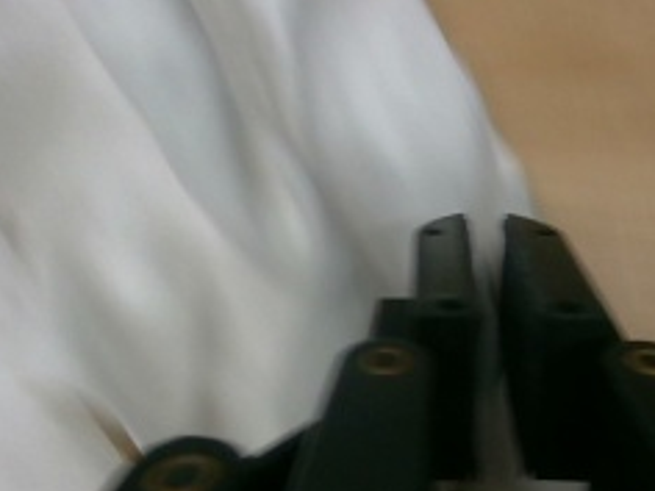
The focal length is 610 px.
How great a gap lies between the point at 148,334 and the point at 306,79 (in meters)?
0.068

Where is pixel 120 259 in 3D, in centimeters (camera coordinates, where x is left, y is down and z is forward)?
(4.0, 0.3, 12.6)

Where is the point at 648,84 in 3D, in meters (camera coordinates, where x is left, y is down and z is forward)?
(-0.088, -0.044, 0.153)

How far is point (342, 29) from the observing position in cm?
15.4

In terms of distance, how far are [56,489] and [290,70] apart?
9.7 cm

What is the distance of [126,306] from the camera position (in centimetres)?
12.0

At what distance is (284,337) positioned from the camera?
0.372 ft

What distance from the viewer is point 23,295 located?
12.4 cm

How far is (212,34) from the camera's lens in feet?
0.495

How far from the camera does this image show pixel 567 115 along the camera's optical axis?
150mm

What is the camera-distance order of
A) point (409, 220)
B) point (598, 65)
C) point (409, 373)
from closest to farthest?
point (409, 373), point (409, 220), point (598, 65)

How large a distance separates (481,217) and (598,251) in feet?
0.108

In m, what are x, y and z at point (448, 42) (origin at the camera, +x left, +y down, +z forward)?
(-0.033, -0.055, 0.161)

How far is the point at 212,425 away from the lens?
106mm

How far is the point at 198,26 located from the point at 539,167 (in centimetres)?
9.0

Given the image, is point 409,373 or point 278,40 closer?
point 409,373

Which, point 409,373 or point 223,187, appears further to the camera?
point 223,187

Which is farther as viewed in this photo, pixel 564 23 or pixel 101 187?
pixel 564 23

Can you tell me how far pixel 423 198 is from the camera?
129 millimetres

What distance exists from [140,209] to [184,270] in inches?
0.71

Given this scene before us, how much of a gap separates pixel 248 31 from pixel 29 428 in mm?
97

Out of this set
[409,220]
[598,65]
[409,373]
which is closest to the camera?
[409,373]

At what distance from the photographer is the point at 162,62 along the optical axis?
0.148 meters
